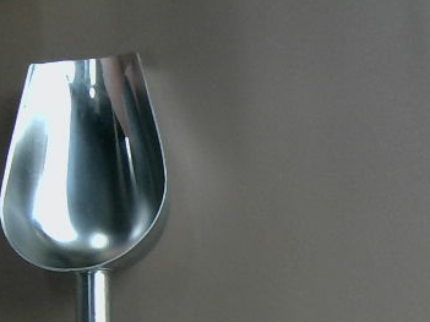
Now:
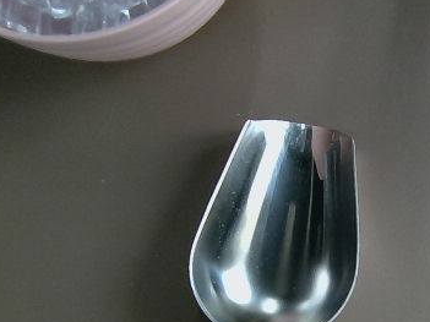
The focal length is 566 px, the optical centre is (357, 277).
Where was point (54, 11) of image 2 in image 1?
out of view
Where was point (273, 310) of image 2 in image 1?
[102, 245]
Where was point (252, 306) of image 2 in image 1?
[78, 244]
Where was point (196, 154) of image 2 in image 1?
[1, 119]
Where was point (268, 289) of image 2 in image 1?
[93, 225]
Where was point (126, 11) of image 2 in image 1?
out of view
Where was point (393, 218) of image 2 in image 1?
[210, 125]
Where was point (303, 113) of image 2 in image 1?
[94, 49]
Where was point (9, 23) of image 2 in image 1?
out of view
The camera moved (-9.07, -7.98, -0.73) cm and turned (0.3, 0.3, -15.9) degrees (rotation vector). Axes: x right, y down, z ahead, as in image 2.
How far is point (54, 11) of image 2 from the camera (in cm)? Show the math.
Match in image 1: out of view, so can't triangulate
Depth by eye ≈ 31.1 cm
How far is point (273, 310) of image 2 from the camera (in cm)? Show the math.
Match in image 1: (102, 245)
Lens distortion: small
With the camera's turn undone = (102, 245) rotated by (-0.3, -0.3, 15.9) degrees = (117, 179)
Disparity in x = 117 - 273 = -156 px
Pixels from centre = 117 - 357 = -240 px
Depth = (focal length × move right - pixels from centre × move ahead) / disparity = (566 × (-9.07) - (-240) × (-0.73)) / (-156) = (-5133.62 - 175.2) / (-156) = -5308.82 / (-156) = 34.0 cm
